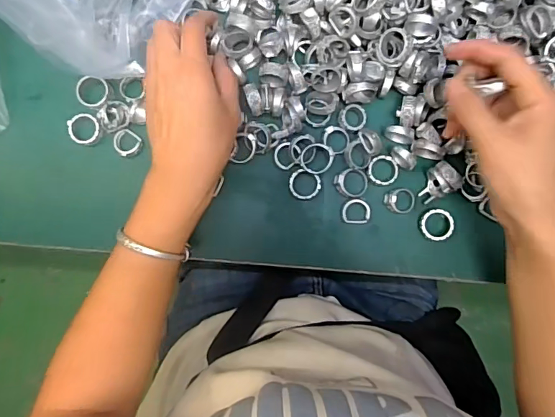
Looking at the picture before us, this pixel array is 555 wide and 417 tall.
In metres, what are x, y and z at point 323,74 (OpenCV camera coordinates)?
(0.039, -0.114, 0.381)

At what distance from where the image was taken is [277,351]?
36.4 centimetres

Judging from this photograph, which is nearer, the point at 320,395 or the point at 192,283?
the point at 320,395

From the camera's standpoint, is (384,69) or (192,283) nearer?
(384,69)

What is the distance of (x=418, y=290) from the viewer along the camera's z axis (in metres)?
0.529

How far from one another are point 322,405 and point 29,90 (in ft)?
1.176

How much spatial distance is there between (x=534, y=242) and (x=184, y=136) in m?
0.239

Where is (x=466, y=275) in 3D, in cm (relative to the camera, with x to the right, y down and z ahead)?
(16.4, 5.8, 38.9)

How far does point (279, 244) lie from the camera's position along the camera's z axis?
39.7cm

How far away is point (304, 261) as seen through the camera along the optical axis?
1.296 ft

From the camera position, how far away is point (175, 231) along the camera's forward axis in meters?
0.324

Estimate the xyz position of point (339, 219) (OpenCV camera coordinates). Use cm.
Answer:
(5.4, 1.0, 39.2)

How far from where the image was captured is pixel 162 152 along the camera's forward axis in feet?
1.036

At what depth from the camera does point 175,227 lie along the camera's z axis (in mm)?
322

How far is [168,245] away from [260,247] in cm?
9.5

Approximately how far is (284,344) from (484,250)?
186 mm

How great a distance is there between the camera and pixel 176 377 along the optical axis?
1.534 ft

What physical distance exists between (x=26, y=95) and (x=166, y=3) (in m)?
0.151

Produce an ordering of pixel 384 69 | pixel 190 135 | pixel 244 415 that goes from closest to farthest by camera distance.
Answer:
1. pixel 244 415
2. pixel 190 135
3. pixel 384 69

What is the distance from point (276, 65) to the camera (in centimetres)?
37.7

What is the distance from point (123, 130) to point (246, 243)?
0.146m

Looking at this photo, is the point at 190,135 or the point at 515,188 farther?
the point at 190,135

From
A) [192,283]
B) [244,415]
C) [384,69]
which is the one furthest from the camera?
[192,283]
